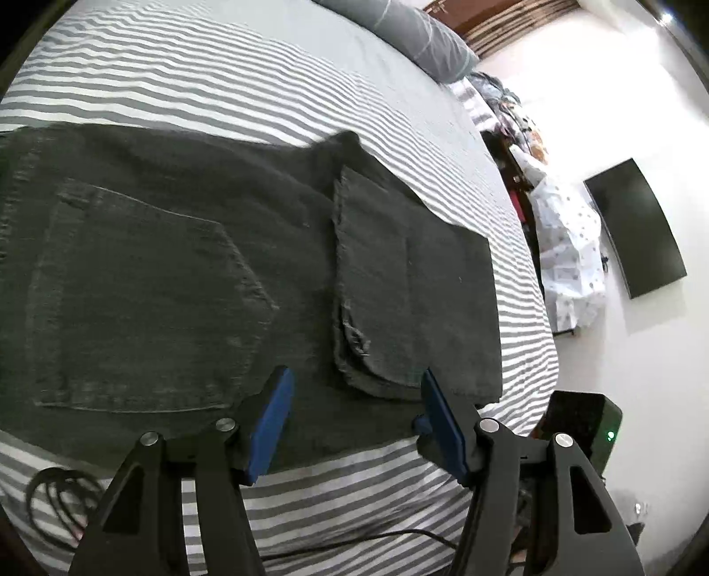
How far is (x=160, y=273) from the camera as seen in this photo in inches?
4.77

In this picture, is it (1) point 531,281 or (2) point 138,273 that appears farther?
(1) point 531,281

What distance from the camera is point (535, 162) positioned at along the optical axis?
4.289 feet

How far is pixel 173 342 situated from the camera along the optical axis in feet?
0.391

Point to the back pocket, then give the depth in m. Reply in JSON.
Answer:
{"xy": [146, 301], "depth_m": 0.113}

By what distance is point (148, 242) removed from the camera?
0.119 m

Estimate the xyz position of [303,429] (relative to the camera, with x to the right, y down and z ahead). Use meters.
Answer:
(-0.033, 0.083, 0.158)

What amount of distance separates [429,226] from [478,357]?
0.532 ft

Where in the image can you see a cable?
[58,501]

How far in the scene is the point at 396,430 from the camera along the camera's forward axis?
0.203 m

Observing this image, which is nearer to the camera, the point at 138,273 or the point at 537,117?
the point at 138,273

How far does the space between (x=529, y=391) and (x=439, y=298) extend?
0.349 m

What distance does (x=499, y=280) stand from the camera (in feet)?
1.423

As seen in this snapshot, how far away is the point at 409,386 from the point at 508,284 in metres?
0.365

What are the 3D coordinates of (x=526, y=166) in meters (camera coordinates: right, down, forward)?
(1.091, -0.848, 1.344)

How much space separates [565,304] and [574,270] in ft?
0.673

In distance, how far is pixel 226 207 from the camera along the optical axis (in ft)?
0.512

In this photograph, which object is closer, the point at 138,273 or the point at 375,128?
the point at 138,273

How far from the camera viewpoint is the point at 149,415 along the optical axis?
101mm
